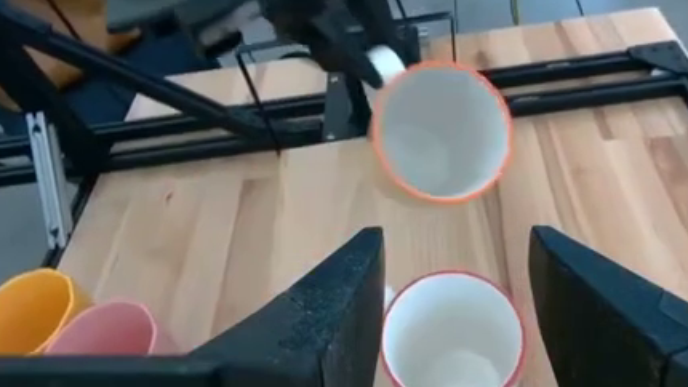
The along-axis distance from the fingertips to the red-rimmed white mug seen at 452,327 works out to 0.178 meters.
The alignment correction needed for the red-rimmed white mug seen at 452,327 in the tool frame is 0.015 meters to the right and 0.164 meters down.
